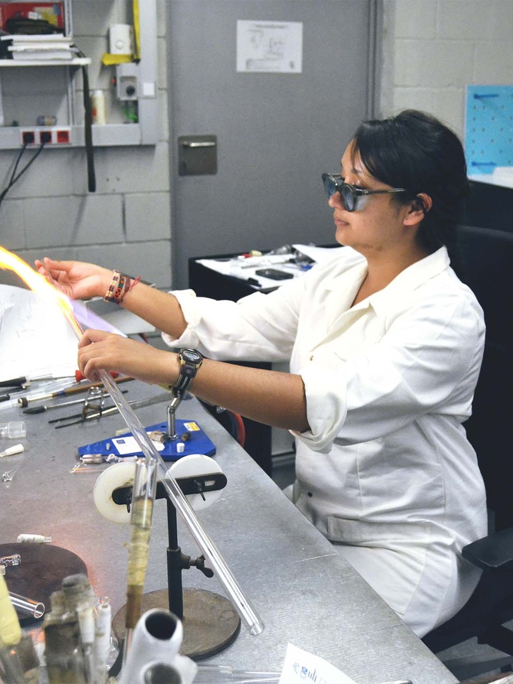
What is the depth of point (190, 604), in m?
1.04
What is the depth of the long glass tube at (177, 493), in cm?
91.8
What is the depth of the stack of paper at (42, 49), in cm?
323.4
